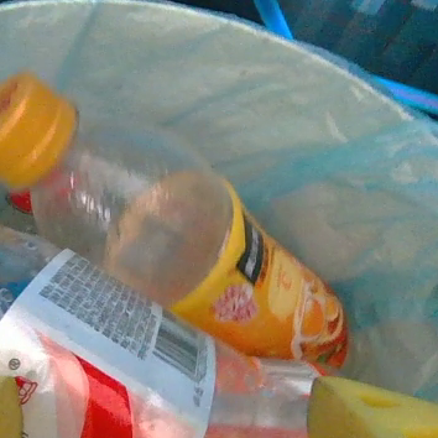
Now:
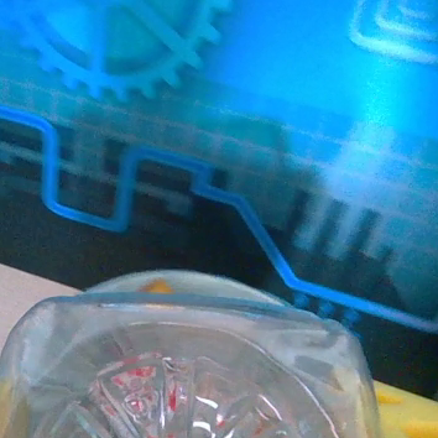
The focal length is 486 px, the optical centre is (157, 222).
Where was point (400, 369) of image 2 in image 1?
hidden
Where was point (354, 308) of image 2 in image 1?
hidden
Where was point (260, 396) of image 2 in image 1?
moved
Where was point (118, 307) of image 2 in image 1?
moved
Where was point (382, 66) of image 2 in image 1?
out of view
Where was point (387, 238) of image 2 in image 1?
out of view
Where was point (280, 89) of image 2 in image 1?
out of view
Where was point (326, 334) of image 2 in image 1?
moved
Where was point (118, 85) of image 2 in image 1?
out of view
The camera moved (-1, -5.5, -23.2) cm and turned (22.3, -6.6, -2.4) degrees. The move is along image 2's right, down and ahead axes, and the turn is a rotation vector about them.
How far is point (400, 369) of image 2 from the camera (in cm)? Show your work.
Match in image 1: hidden, so can't triangulate
Estimated depth ~ 72.0 cm
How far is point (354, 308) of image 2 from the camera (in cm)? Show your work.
Match in image 1: hidden, so can't triangulate
Estimated depth ~ 68.6 cm
